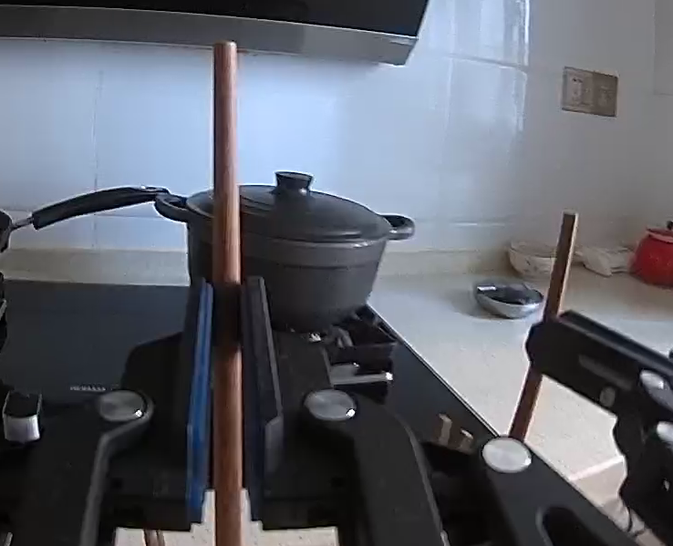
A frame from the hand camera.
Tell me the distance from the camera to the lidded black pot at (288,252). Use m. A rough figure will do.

0.55 meters

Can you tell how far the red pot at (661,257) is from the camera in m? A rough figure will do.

1.05 meters

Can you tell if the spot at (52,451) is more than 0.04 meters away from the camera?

yes

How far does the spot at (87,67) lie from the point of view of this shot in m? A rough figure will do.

0.75 meters

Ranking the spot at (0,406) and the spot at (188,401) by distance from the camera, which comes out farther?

the spot at (0,406)

